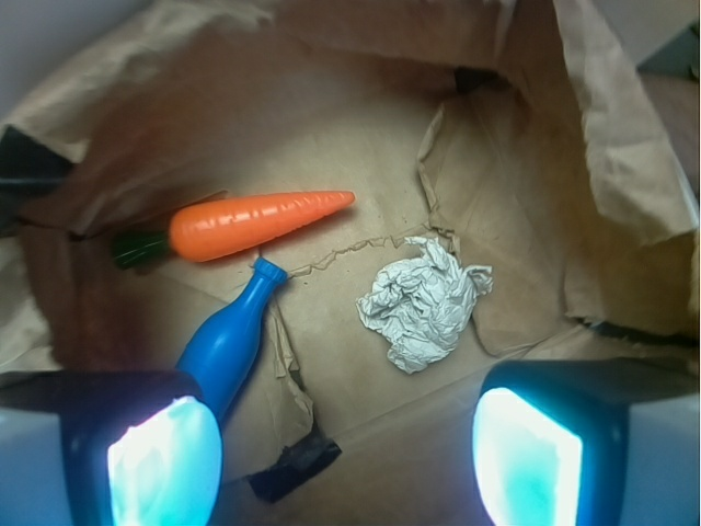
Q1. how far away is the orange carrot seen at (257, 225) from the camera in this shot
Measure in cm.
A1. 18.1 centimeters

Q2. Report the depth value at the crumpled grey paper ball seen at (422, 302). Measure in cm.
A2. 17.6 centimeters

Q3. What's the camera's distance to the blue bottle seen at (227, 344) (cm)?
A3. 16.8 centimeters

Q4. Say the depth of point (260, 411). Measure in cm.
A4. 18.7 centimeters

Q5. Can you tell me which is farther away, point (418, 467) or point (33, 143)?
A5. Point (418, 467)

